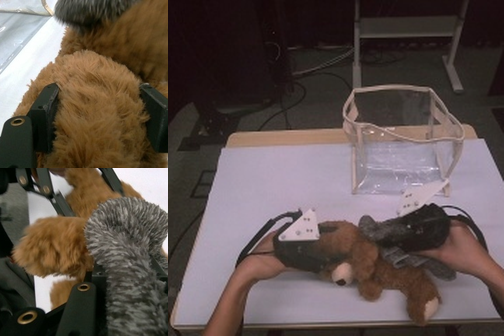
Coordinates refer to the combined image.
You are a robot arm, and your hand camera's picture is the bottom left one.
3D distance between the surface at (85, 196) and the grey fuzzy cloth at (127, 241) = 8.9 centimeters
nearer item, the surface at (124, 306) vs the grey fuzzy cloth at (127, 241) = The surface at (124, 306)
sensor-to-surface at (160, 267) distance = 8.4 centimeters
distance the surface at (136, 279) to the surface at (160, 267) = 2.9 centimeters
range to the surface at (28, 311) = 6.4 centimeters
